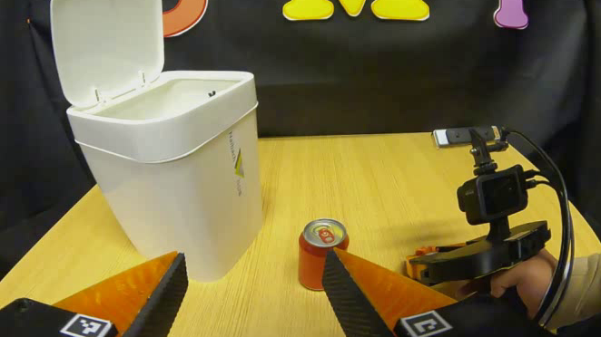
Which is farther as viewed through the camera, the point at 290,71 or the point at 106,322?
the point at 290,71

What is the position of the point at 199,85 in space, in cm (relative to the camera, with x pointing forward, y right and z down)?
(40.1, -15.1, -14.2)

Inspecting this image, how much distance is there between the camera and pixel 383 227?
0.474 meters

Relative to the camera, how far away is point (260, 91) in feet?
2.145

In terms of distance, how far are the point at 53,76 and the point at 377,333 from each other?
36.85 inches

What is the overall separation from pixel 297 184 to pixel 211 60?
37.6 cm

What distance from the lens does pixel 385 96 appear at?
2.248 ft

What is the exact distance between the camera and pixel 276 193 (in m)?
0.576

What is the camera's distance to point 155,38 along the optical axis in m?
0.366

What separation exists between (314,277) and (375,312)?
0.906ft

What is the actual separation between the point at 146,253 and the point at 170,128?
0.915 ft

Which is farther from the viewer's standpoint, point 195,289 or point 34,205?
point 34,205

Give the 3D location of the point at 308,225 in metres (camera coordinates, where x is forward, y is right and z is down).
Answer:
(0.350, 0.011, 0.079)

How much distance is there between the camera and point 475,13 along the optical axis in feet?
1.755

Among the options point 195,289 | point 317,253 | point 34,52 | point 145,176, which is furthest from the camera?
point 34,52

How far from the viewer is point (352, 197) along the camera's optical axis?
552 mm

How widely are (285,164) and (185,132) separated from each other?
424 millimetres

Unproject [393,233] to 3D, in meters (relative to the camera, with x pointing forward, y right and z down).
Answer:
(0.461, 0.157, 0.125)

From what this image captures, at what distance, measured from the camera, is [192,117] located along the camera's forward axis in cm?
25.2

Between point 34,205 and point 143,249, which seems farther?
point 34,205

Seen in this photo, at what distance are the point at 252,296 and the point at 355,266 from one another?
0.286 meters

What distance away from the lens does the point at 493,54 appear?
23.56 inches

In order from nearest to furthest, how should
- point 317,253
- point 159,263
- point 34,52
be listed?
point 159,263, point 317,253, point 34,52
